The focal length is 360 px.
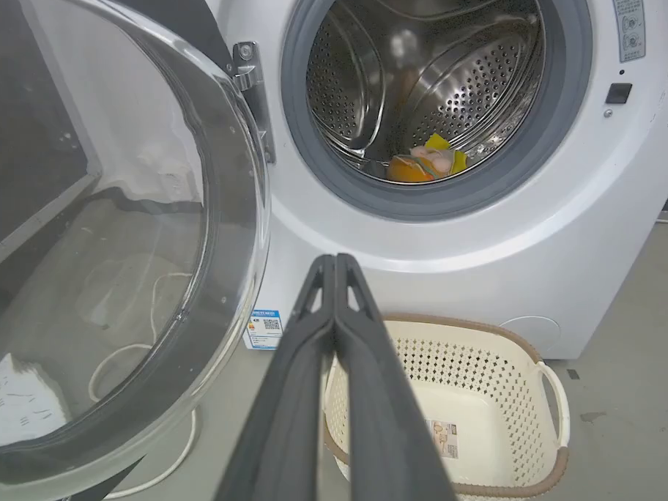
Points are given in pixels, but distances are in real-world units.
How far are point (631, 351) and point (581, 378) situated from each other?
0.135 metres

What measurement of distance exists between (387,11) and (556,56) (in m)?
0.403

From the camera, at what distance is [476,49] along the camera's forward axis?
0.674 metres

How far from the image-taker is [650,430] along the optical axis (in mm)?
550

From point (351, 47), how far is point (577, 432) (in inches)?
31.59

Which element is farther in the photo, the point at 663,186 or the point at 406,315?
the point at 406,315

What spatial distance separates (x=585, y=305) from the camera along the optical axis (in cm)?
54.4

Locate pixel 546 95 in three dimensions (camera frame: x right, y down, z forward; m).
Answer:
(0.249, -0.182, 0.407)

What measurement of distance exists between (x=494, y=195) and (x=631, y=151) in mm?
158

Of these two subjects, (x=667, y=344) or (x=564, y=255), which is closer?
(x=564, y=255)

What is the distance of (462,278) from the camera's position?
0.535 m

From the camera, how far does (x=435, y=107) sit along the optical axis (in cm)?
76.1

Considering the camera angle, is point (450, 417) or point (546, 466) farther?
point (450, 417)

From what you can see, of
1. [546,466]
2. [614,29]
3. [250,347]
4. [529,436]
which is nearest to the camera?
[614,29]

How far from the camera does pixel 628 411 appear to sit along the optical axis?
0.578 metres

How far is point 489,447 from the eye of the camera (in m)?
0.552

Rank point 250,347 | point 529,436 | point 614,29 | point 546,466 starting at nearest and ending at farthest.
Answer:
point 614,29
point 546,466
point 529,436
point 250,347

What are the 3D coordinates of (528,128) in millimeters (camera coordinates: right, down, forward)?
(244, -153, 438)

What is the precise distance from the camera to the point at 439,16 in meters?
0.660

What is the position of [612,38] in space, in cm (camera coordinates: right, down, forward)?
(28.7, -21.8, 34.5)

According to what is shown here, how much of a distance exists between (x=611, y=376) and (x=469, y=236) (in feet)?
1.369

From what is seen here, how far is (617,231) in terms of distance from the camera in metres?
0.458

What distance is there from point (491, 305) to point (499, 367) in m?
0.101
